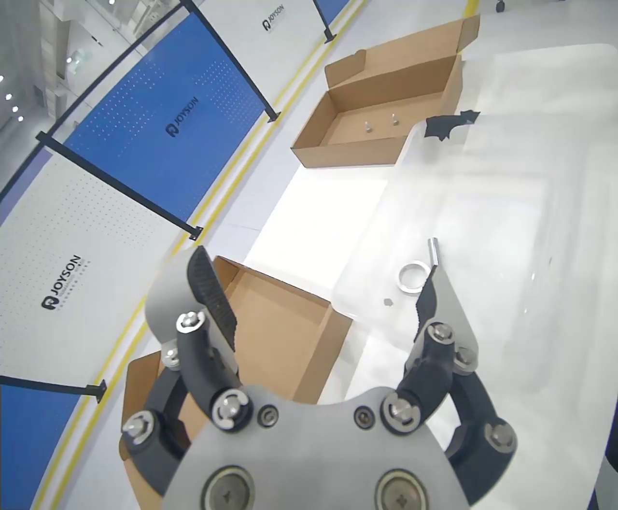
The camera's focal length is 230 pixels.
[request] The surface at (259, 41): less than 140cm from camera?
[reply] No.
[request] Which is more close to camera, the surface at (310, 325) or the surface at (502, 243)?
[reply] The surface at (502, 243).
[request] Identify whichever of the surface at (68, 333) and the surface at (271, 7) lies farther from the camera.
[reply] The surface at (271, 7).
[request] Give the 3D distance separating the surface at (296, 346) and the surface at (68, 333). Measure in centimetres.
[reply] 191cm.
